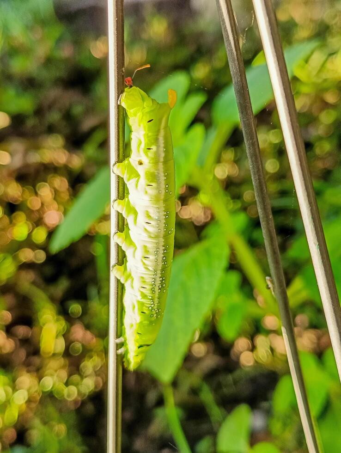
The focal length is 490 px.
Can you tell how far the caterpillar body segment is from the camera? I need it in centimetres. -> 11 cm
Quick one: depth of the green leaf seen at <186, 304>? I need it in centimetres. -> 16 cm
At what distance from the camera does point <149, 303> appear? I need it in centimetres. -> 12 cm
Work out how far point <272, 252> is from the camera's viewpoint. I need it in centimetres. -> 10 cm
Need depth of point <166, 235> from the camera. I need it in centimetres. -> 12 cm
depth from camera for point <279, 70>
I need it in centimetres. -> 8 cm
